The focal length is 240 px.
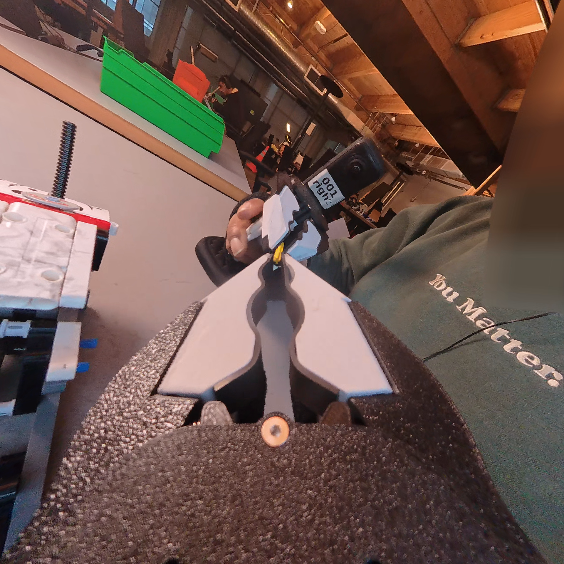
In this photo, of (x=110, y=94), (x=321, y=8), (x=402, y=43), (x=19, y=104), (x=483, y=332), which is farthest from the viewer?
(x=321, y=8)

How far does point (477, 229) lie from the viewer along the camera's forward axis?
0.284 meters

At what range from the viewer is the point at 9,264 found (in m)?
0.091

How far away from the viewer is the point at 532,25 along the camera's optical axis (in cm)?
235.0

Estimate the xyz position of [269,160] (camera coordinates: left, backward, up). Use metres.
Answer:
(0.261, -4.835, 2.488)

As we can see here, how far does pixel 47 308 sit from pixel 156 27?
266.69 inches

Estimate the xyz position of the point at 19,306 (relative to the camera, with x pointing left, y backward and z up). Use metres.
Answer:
(0.098, -0.089, -0.009)

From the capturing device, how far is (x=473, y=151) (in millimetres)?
4008

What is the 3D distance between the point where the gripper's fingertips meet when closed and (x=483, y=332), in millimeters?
196

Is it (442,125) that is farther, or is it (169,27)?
(169,27)

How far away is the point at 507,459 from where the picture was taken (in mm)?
164

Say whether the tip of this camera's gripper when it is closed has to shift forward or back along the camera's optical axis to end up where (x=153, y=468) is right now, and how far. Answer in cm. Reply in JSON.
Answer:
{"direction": "back", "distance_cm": 10.6}

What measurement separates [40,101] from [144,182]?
23.1 centimetres

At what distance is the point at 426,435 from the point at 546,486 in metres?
0.191

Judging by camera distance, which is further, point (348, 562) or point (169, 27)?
point (169, 27)

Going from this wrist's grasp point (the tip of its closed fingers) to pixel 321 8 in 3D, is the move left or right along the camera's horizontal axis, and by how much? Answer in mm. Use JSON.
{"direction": "right", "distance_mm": 725}

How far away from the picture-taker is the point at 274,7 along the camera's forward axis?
498.1 centimetres

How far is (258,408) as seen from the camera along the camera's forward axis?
201 millimetres

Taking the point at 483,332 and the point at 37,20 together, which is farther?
the point at 37,20

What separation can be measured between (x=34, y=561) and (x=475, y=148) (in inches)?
220.14

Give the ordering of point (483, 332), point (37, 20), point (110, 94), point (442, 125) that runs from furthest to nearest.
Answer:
point (442, 125) > point (37, 20) > point (110, 94) > point (483, 332)

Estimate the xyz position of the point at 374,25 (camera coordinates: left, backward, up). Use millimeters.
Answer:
(-1188, -3034, 3294)

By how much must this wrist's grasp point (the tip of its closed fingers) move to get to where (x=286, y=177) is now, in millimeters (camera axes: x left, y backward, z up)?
(-5, -96, 95)

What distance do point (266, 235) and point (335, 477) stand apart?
14.5 cm

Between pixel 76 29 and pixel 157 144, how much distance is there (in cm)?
423.2

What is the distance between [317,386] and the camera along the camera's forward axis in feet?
0.223

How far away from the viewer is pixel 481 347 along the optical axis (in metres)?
0.204
